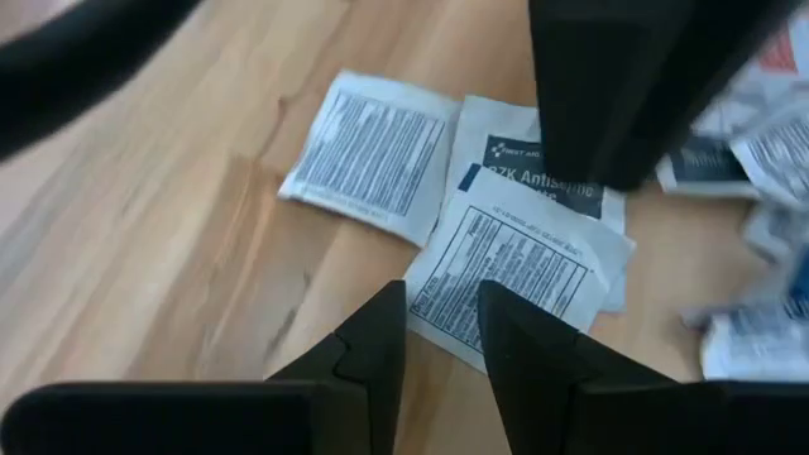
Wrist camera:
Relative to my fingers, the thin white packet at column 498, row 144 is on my right.
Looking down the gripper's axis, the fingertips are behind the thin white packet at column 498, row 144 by 2.0 cm.
